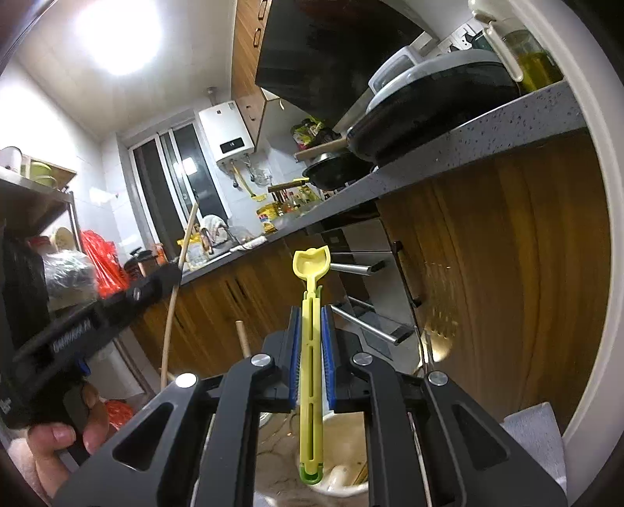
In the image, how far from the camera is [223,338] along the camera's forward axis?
140.3 centimetres

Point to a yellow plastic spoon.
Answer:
(311, 269)

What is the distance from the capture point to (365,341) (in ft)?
3.067

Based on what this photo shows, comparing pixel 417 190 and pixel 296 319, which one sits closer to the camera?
pixel 296 319

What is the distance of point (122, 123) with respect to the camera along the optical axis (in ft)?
4.950

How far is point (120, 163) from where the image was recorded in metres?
1.492

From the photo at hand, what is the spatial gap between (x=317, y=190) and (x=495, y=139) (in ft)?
5.846

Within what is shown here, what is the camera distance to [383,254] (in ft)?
1.754

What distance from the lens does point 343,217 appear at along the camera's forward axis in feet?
2.259

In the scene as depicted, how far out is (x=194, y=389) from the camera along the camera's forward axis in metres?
0.063

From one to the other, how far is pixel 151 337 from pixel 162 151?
67.87 inches

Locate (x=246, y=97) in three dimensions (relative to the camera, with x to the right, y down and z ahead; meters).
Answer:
(-0.464, -1.172, 1.456)

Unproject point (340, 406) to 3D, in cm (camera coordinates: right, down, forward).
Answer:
(1.0, 4.8, 6.6)

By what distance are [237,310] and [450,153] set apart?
4.679 ft

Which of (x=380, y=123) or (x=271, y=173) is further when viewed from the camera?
(x=271, y=173)

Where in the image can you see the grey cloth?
(534, 433)

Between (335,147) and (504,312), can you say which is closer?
(504,312)

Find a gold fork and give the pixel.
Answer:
(437, 335)

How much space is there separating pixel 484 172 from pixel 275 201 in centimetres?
176.9

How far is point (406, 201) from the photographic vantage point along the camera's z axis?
0.390 metres
